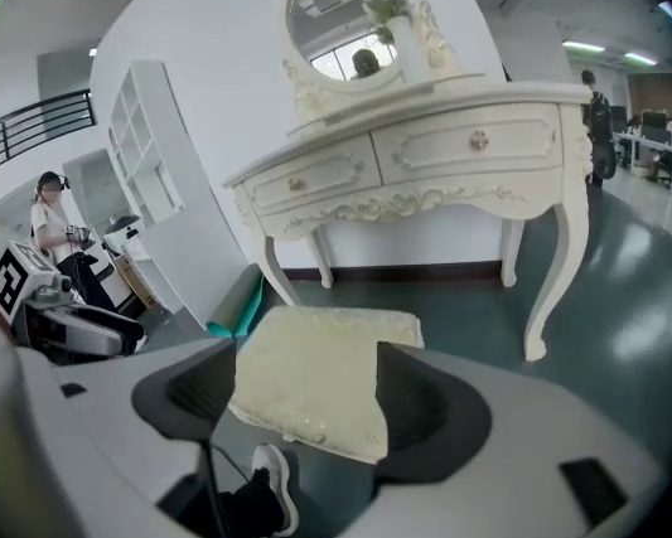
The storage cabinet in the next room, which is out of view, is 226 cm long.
<question>How do the spot at pixel 148,296 and the spot at pixel 204,214 compare, which is closer to the camera?</question>
<answer>The spot at pixel 204,214.</answer>
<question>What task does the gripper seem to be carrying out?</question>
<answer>Gripping or moving a padded stool</answer>
<question>Please verify whether the lens is less than 99 centimeters from the spot at pixel 222,292. Answer yes or no.</question>
<answer>No.</answer>
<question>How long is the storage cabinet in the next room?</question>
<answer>226 cm</answer>
<question>How far is the spot at pixel 156,211 from me, looking through this camera?</question>
<answer>Roughly 126.9 centimeters.</answer>
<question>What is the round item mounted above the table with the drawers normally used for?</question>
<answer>Looking at your reflection</answer>
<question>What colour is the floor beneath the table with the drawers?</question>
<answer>The floor is dark green.</answer>
<question>I want to know how far the white dressing table @ 410,171 is from the camera.</question>
<answer>Roughly 36.2 centimeters.</answer>
